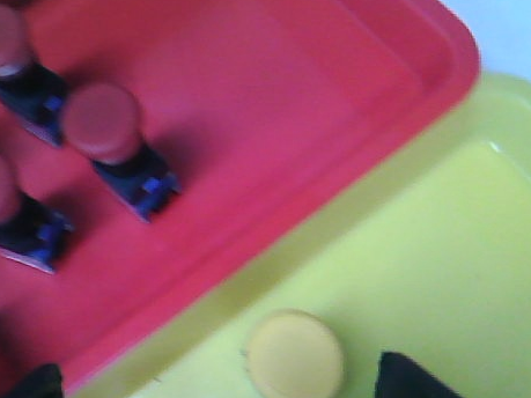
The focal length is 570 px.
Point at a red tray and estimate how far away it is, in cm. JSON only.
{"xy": [277, 93], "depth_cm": 34.8}
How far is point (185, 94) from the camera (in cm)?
35.4
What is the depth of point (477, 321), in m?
0.293
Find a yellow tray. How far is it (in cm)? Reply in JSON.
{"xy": [448, 260], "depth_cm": 30.5}
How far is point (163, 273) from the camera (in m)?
0.319
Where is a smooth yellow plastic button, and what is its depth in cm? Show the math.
Pixel: (294, 353)
Edge pixels: (258, 324), (331, 397)
Size in pixels = √((331 − 258)² + (397 − 324)²) = 103 px
Real size ≈ 3.9 cm
Depth = focal length × real size ÷ size in pixels = 570 × 3.9 ÷ 103 = 21.6 cm
